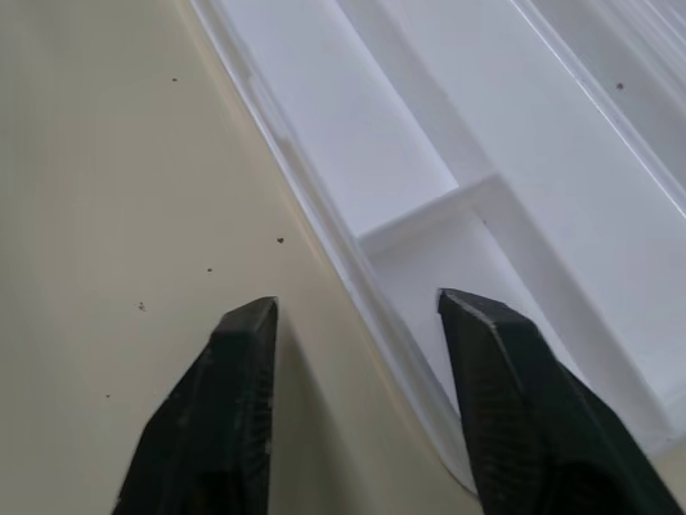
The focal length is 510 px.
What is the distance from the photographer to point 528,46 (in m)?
0.14

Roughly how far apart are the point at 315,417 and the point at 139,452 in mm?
48

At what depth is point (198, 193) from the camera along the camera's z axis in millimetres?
120

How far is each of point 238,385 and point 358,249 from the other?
5.6 cm

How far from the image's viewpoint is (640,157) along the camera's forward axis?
12.8cm

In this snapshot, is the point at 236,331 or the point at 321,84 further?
the point at 321,84

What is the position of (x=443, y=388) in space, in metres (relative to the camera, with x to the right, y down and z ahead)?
(0.021, 0.028, 0.109)

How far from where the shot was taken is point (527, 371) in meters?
0.07

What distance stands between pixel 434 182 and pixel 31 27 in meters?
0.11

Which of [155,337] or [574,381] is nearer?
[574,381]

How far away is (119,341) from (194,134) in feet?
0.18

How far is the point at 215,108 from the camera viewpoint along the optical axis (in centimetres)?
12.8

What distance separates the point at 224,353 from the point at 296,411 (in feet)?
0.12

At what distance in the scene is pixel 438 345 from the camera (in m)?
0.11

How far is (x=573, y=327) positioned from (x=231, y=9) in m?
0.12

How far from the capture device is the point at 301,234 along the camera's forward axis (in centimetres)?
11.9

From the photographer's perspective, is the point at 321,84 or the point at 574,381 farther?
the point at 321,84

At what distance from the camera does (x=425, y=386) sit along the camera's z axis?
0.11 meters

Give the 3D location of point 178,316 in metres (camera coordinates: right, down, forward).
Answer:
(-0.036, 0.013, 0.109)

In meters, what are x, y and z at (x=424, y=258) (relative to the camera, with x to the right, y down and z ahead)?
(0.018, 0.000, 0.118)

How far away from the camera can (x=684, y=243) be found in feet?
0.40
